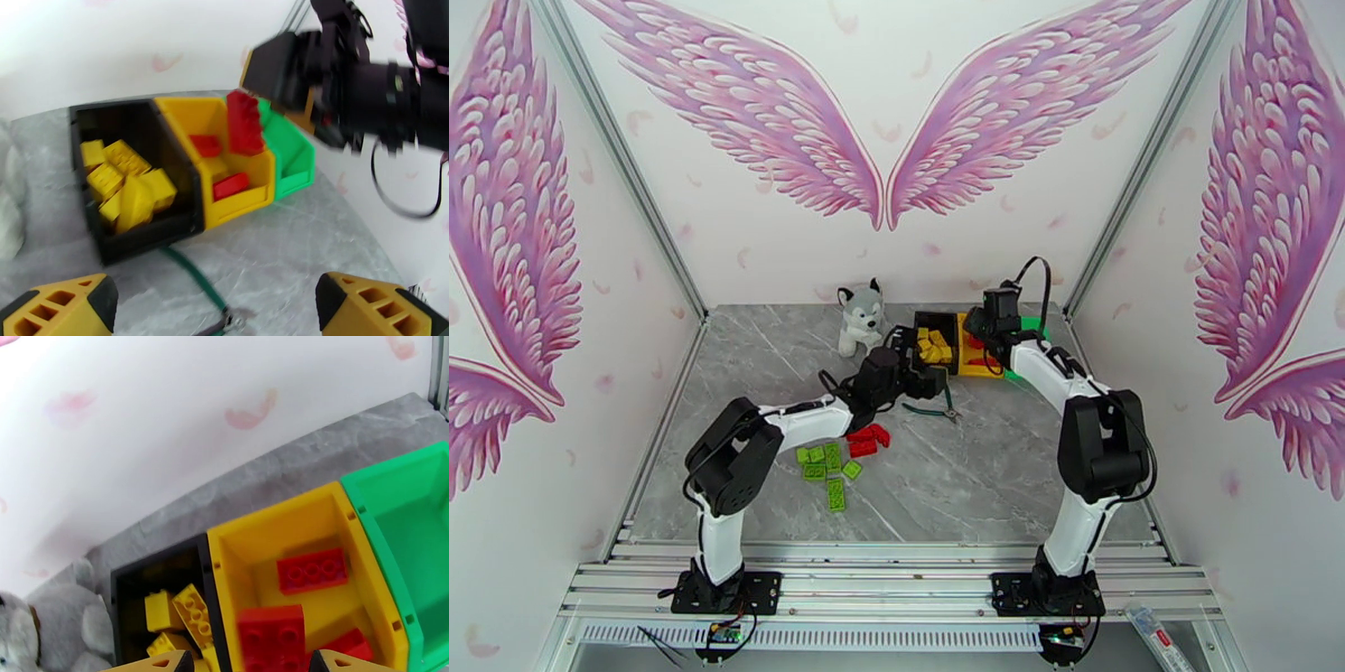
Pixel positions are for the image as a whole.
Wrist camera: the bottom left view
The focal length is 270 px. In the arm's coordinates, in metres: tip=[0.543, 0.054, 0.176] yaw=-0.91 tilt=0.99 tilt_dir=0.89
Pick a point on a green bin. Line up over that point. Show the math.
Green bin: at (432, 545)
Spot straight below the gripper: (309, 656)
Offset right in the image: about 0.142 m
Offset up in the image: about 0.090 m
Image right, in the arm's axes = (cos(yaw), sin(yaw)) = (cos(-0.91), sin(-0.91)) = (0.614, -0.790)
Image up, in the arm's axes = (-sin(yaw), cos(yaw)) = (0.790, 0.614)
Move = offset right * image right + offset up * image up = 0.142 * (0.614, -0.790) + 0.090 * (0.790, 0.614) = (0.158, -0.057) m
New position = tip + move = (0.543, 0.054) + (0.158, -0.057) = (0.701, -0.003) m
Length of the move = sqrt(0.158^2 + (-0.057)^2) = 0.168 m
Already lined up (within 0.02 m)? 0.168 >= 0.02, so no
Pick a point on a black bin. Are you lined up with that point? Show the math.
Black bin: at (125, 589)
Spot straight below the gripper: (309, 656)
Offset right in the image: about -0.171 m
Offset up in the image: about 0.064 m
Image right, in the arm's axes = (cos(yaw), sin(yaw)) = (cos(-0.91), sin(-0.91)) = (0.614, -0.790)
Image up, in the arm's axes = (-sin(yaw), cos(yaw)) = (0.790, 0.614)
Move = offset right * image right + offset up * image up = -0.171 * (0.614, -0.790) + 0.064 * (0.790, 0.614) = (-0.054, 0.174) m
New position = tip + move = (0.543, 0.054) + (-0.054, 0.174) = (0.489, 0.228) m
Length of the move = sqrt((-0.054)^2 + 0.174^2) = 0.182 m
Lined up (within 0.02 m)? 0.182 >= 0.02, so no
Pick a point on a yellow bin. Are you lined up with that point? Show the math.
Yellow bin: at (274, 532)
Spot straight below the gripper: (309, 656)
Offset right in the image: about -0.017 m
Offset up in the image: about 0.109 m
Image right, in the arm's axes = (cos(yaw), sin(yaw)) = (cos(-0.91), sin(-0.91)) = (0.614, -0.790)
Image up, in the arm's axes = (-sin(yaw), cos(yaw)) = (0.790, 0.614)
Move = offset right * image right + offset up * image up = -0.017 * (0.614, -0.790) + 0.109 * (0.790, 0.614) = (0.076, 0.080) m
New position = tip + move = (0.543, 0.054) + (0.076, 0.080) = (0.619, 0.134) m
Length of the move = sqrt(0.076^2 + 0.080^2) = 0.110 m
Lined up (within 0.02 m)? 0.110 >= 0.02, so no
